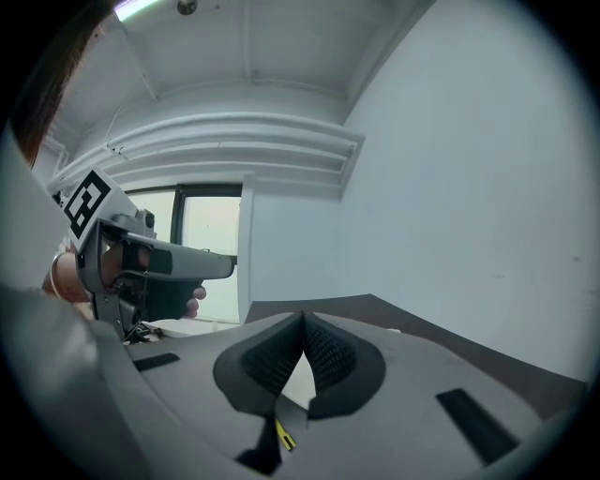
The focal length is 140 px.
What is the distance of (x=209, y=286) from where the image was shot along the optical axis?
159.9 cm

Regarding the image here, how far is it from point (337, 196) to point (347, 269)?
2.799ft

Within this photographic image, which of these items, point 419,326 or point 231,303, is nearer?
point 419,326

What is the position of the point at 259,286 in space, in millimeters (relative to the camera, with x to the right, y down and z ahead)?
(-462, 487, 1462)

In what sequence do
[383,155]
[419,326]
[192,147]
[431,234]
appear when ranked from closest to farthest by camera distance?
1. [419,326]
2. [431,234]
3. [383,155]
4. [192,147]

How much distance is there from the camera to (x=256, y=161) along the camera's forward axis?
146.3 centimetres

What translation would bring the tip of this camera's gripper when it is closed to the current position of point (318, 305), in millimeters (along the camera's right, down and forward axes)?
(104, 326, 691)

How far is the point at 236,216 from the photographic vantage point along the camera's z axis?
5.671 feet

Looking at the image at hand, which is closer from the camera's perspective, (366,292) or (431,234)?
(431,234)

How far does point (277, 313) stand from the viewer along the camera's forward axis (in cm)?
68.5

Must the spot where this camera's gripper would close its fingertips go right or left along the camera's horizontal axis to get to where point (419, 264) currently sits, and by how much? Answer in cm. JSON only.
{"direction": "right", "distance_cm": 63.3}

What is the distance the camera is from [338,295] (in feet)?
4.962

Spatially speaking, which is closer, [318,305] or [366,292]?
[318,305]

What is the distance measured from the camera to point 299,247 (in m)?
1.537

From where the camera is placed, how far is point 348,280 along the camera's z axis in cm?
135.7

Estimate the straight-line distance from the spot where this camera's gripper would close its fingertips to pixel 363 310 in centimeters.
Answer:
76.7

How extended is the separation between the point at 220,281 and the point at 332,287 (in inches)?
54.58

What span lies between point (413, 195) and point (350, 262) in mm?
853

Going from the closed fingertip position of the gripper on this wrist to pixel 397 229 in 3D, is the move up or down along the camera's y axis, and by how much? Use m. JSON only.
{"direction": "up", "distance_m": 0.131}

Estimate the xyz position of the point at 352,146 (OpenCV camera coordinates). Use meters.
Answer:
(0.530, -0.985, 1.267)

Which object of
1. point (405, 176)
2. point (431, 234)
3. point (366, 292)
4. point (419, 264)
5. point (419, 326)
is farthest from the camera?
point (366, 292)

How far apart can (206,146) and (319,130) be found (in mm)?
1247

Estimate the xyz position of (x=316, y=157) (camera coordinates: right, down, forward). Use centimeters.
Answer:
(16.8, -97.9, 149.6)

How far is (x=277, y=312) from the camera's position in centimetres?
69.6

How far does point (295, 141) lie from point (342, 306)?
1.459m

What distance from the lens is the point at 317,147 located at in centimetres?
129.1

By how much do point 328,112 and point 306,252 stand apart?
1.909 m
